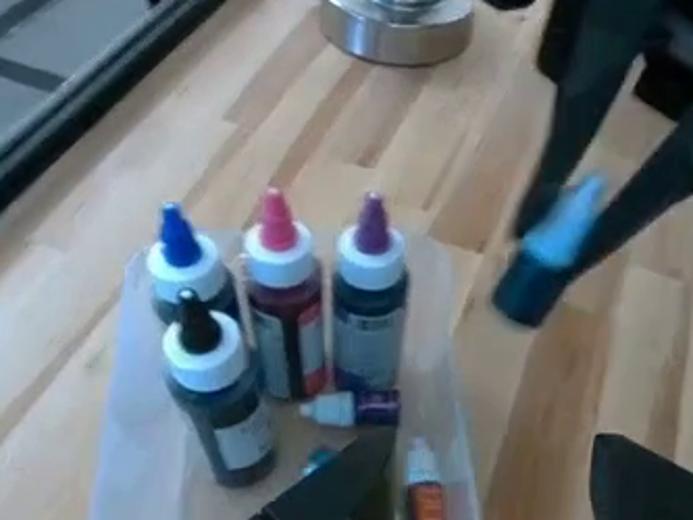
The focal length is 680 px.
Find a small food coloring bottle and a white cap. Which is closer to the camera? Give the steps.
Small food coloring bottle: pixel (281, 263), depth ≈ 27.3 cm
White cap: pixel (207, 371), depth ≈ 24.4 cm
Depths: 24.4 < 27.3
Answer: white cap
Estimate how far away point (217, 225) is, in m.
0.413
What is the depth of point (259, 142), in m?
0.463
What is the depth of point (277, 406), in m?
0.343
